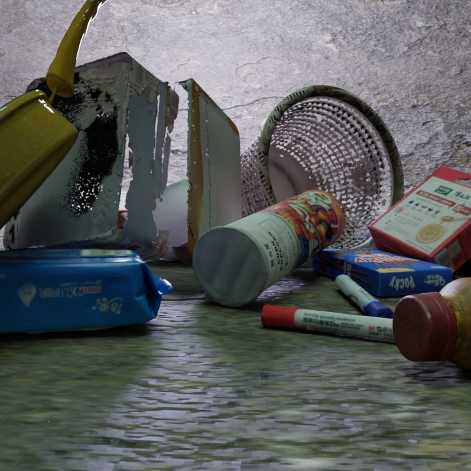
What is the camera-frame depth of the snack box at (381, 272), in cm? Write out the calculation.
Edges: (314, 255), (441, 289)
Real size parallel to the image plane ≈ 14.2 cm
Apparent size = sqrt((441 - 314)^2 + (289 - 255)^2) = 131 px
Focal length ≈ 600 px
Depth = focal length * real size / apparent size = 600 * 14.2 / 131 = 65.0 cm
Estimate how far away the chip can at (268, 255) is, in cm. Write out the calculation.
Edges: (196, 279), (344, 220)
Real size parallel to the image plane ≈ 15.9 cm
Apparent size = sqrt((344 - 196)^2 + (279 - 220)^2) = 159 px
Depth = focal length * real size / apparent size = 600 * 15.9 / 159 = 60.0 cm
